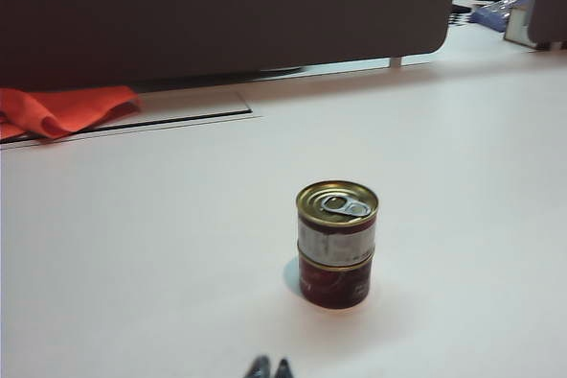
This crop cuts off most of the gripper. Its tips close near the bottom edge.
**Question:** How far am I from the carried can seen at <337, 209>, measured at the fingertips? Spell it out.
**Answer:** Eighteen centimetres

